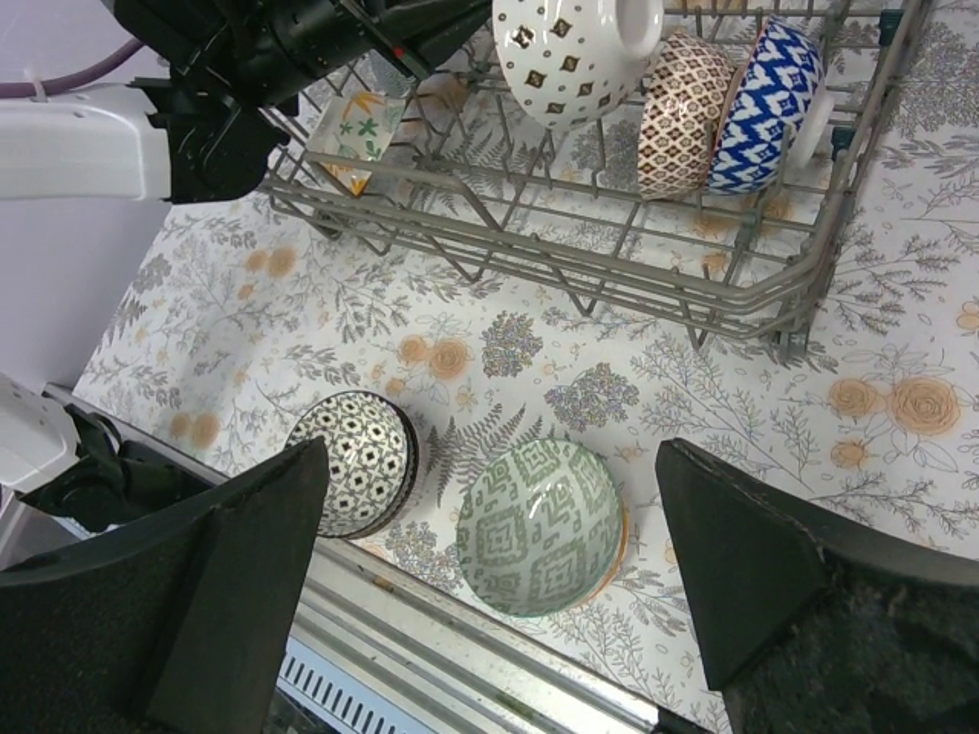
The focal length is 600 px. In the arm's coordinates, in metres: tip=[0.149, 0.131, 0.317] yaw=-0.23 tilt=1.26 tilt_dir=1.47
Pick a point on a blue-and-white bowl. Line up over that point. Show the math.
Blue-and-white bowl: at (783, 75)
Spot straight below the gripper: (670, 543)
Error right in the picture ≈ 0.110 m
Error up in the picture ≈ 0.253 m
Picture right, in the arm's axes = (cos(yaw), sin(yaw)) = (cos(-0.23), sin(-0.23)) = (0.974, -0.228)
Picture up, in the arm's axes = (-sin(yaw), cos(yaw)) = (0.228, 0.974)
Move = error right × picture right + error up × picture up = 0.110 × (0.974, -0.228) + 0.253 × (0.228, 0.974) = (0.165, 0.221) m
New position = tip + move = (0.149, 0.131) + (0.165, 0.221) = (0.314, 0.352) m
Distance to move = √(0.165² + 0.221²) = 0.276 m
Lined up before moving (within 0.02 m)? 0.276 ≥ 0.02, so no
